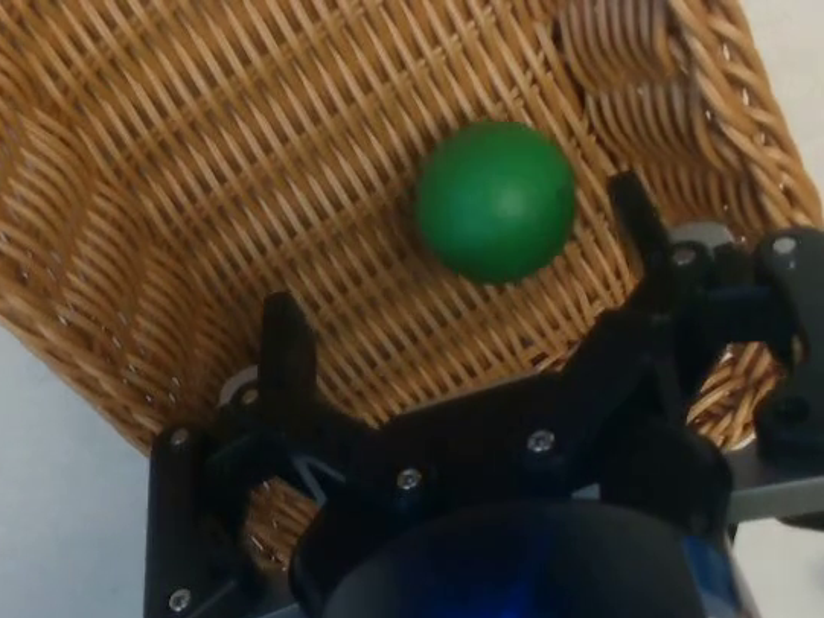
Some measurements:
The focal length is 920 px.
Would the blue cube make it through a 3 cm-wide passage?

Not visible

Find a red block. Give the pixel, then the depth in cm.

Red block not visible

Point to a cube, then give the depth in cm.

Not in the image

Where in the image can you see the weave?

156,183

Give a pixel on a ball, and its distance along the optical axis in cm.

497,203, 25 cm

